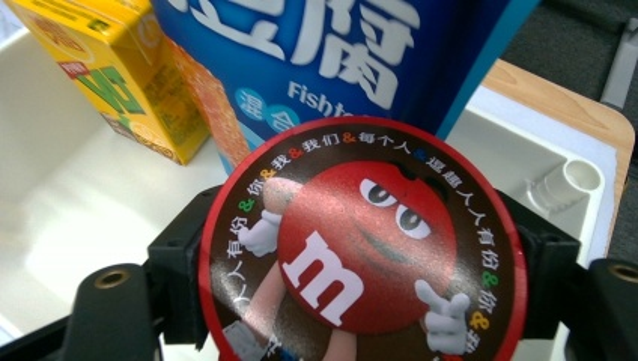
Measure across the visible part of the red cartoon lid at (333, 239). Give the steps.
Actual size ≈ 6.7 cm
Opposite edges: (203, 239), (516, 239)
Size in pixels = 516 - 203 = 313 px
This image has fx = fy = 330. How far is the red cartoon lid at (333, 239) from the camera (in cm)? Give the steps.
Depth = focal length · actual size / size in pixels = 330 · 6.7 / 313 = 7.1 cm
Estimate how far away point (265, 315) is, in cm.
6.5
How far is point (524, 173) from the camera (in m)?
0.17
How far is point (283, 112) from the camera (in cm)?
12.6
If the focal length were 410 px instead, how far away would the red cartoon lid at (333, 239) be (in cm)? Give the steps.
Depth = focal length · actual size / size in pixels = 410 · 6.7 / 313 = 8.8 cm
